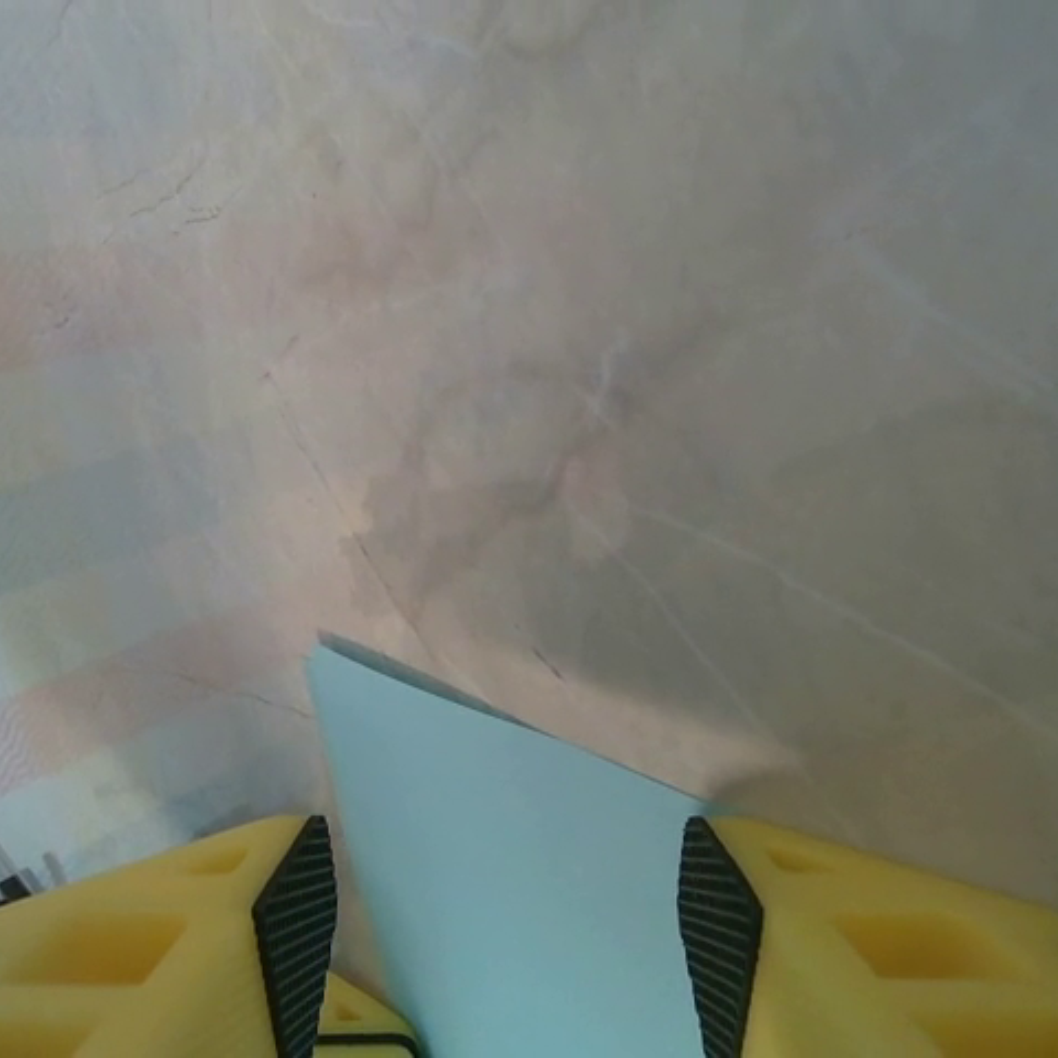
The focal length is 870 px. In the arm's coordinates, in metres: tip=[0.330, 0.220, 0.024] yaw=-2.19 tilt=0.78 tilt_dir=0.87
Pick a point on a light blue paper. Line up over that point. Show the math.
Light blue paper: at (516, 858)
Where the gripper would land: (597, 791)
Gap right in the image: about -0.014 m
Gap up in the image: about -0.021 m
Image right, in the arm's axes = (cos(yaw), sin(yaw)) = (cos(-2.19), sin(-2.19)) = (-0.580, -0.814)
Image up, in the arm's axes = (-sin(yaw), cos(yaw)) = (0.814, -0.580)
Move = gap right * image right + gap up * image up = -0.014 * (-0.580, -0.814) + (-0.021) * (0.814, -0.580) = (-0.009, 0.024) m
Goal = tip + move = (0.330, 0.220) + (-0.009, 0.024) = (0.321, 0.244) m
Distance to move = sqrt((-0.009)^2 + 0.024^2) = 0.026 m
Lined up to begin with (within 0.02 m)? 0.026 >= 0.02, so no
